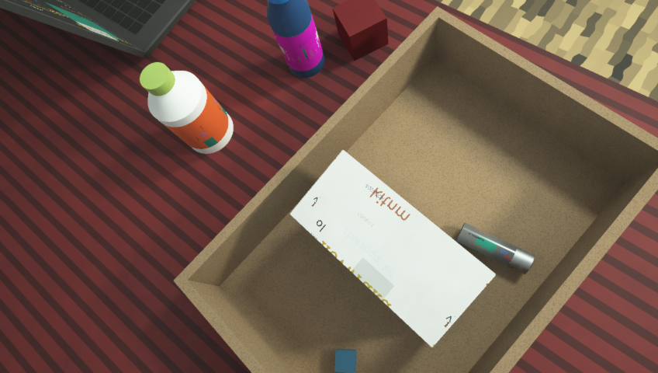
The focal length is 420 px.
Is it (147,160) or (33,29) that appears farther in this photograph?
(33,29)

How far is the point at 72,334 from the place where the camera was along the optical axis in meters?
0.473

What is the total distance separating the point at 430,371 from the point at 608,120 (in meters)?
0.279

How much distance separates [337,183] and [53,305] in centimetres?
37.8

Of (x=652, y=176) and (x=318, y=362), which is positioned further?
(x=318, y=362)

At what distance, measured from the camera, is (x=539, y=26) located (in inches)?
50.75

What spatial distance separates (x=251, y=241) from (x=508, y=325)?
26.5 centimetres

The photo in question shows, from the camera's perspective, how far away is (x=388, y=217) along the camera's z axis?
1.124ft

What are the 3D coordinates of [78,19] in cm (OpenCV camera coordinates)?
(-32.1, -21.5, 53.8)

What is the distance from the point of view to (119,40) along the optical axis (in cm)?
54.7

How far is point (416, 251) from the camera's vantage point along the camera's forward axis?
332 millimetres

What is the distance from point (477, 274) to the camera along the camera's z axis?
316 millimetres

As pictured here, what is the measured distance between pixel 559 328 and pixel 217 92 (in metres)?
0.464

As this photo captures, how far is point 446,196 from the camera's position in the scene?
1.462 ft

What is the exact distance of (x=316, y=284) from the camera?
1.446ft

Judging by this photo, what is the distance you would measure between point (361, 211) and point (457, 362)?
0.179m

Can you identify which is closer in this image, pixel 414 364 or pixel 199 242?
pixel 414 364

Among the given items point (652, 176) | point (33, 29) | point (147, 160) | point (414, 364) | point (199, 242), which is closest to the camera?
point (652, 176)

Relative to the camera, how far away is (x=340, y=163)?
1.189 ft

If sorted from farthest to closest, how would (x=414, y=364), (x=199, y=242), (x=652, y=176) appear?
(x=199, y=242)
(x=414, y=364)
(x=652, y=176)

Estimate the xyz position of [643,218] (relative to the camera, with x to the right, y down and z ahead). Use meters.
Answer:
(0.307, 0.031, 0.409)

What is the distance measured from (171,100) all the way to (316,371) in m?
0.306

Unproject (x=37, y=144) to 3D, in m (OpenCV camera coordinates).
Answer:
(-0.392, -0.056, 0.564)
